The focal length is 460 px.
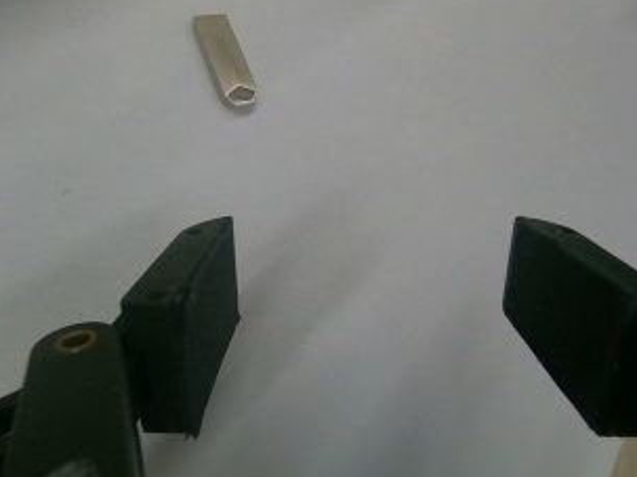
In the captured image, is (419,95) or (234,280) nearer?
(234,280)

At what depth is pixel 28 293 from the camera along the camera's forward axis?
0.122 m

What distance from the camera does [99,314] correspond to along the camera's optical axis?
4.93 inches

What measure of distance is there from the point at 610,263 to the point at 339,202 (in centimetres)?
9.3

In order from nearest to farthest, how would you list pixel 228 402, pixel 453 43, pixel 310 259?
pixel 228 402 → pixel 310 259 → pixel 453 43

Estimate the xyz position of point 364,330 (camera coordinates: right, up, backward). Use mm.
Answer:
(15, -29, -144)

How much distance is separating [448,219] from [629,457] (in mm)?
103

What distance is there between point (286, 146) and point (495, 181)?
8.5cm

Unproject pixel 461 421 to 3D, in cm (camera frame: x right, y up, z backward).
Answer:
(4.5, -5.8, -14.3)

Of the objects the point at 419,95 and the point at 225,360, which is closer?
the point at 225,360

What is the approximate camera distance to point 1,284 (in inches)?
4.76

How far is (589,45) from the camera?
23.3 cm

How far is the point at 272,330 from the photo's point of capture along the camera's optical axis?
0.137 m

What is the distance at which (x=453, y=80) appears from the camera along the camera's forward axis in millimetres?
194

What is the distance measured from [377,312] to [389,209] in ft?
0.124

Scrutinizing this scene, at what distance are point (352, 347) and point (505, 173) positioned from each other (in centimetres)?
9.9

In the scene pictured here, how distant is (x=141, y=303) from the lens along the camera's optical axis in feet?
0.223

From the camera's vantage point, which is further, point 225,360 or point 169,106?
point 169,106

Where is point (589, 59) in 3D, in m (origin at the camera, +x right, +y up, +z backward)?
(0.138, 0.091, -0.228)

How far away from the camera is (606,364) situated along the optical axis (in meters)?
0.072

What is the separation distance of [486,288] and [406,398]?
5.1 cm

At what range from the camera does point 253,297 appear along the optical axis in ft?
0.454

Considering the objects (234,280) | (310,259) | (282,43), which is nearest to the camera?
(234,280)
